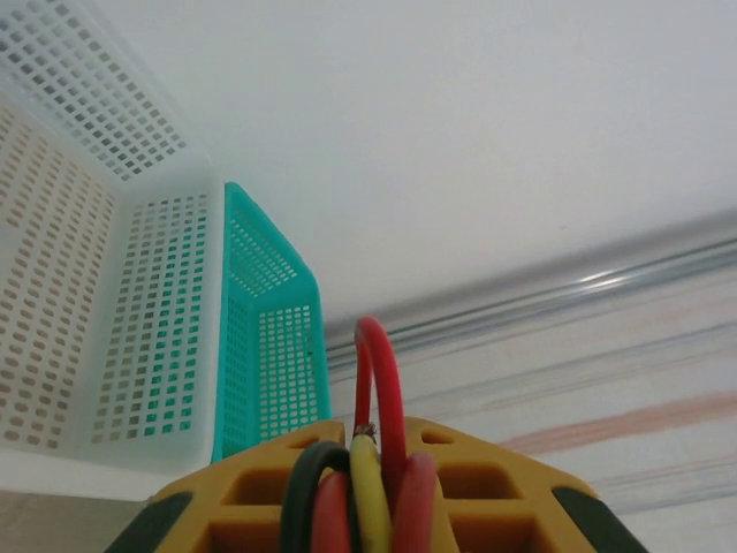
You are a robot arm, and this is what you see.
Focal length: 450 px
nearer the camera? the spot at pixel (559, 303) or the spot at pixel (652, 381)
A: the spot at pixel (559, 303)
B: the spot at pixel (652, 381)
Answer: B
The spot at pixel (122, 230) and the spot at pixel (285, 172): which is further from the camera?
A: the spot at pixel (122, 230)
B: the spot at pixel (285, 172)
Answer: B
What's the z-distance of the spot at pixel (678, 55) from the camera?
A: 0.826 metres
B: 0.361 metres
C: 0.546 metres
D: 1.249 metres
Answer: C
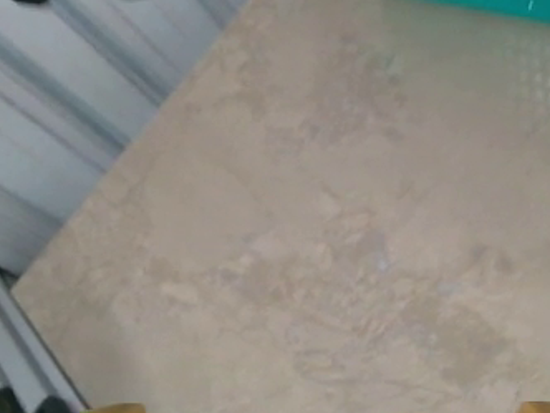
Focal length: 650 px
nearer the camera? the spot at pixel (136, 296) or the spot at pixel (477, 201)
A: the spot at pixel (136, 296)
B: the spot at pixel (477, 201)
Answer: B
The spot at pixel (310, 38) and the spot at pixel (416, 206): which is further from the camera?
A: the spot at pixel (416, 206)
B: the spot at pixel (310, 38)
Answer: B
What's the z-distance of the spot at pixel (138, 204) from the camera?
A: 0.102 metres
B: 0.185 metres
C: 0.608 metres
D: 0.336 metres
Answer: C
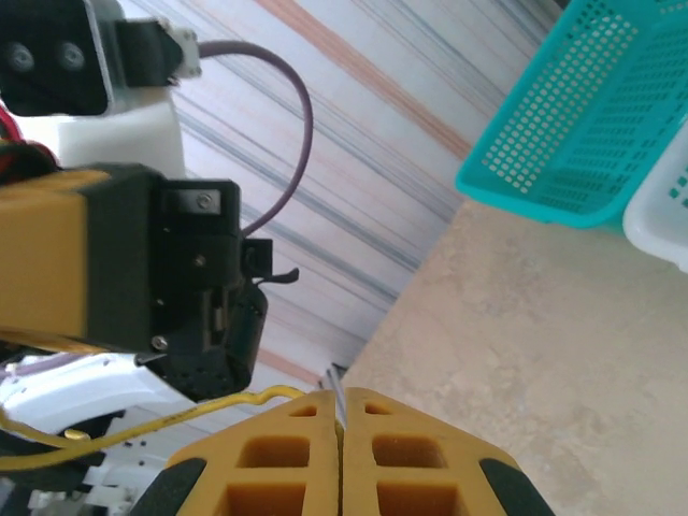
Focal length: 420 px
nearer the camera? the spot at pixel (675, 243) or the spot at pixel (67, 40)
A: the spot at pixel (675, 243)
B: the spot at pixel (67, 40)
Answer: B
The spot at pixel (218, 391) and the spot at pixel (531, 220): which is further from the camera?
A: the spot at pixel (531, 220)
B: the spot at pixel (218, 391)
Answer: A
What's the z-distance of the spot at pixel (531, 186) from the camera?
A: 0.576 metres
B: 0.270 metres
Answer: A
